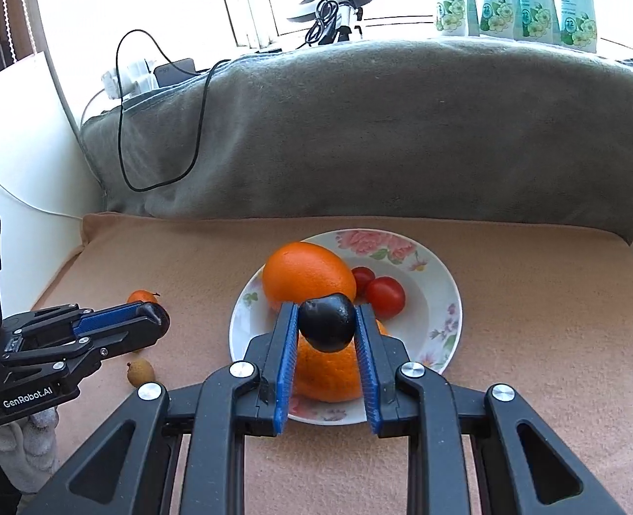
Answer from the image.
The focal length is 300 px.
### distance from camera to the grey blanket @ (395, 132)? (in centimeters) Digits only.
23.5

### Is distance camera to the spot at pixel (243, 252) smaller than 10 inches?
no

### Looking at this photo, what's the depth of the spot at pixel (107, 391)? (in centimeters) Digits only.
23.3

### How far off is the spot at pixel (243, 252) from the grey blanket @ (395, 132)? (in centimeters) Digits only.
21.1

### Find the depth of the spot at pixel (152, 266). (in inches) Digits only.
14.4

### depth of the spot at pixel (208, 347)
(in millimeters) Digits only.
259

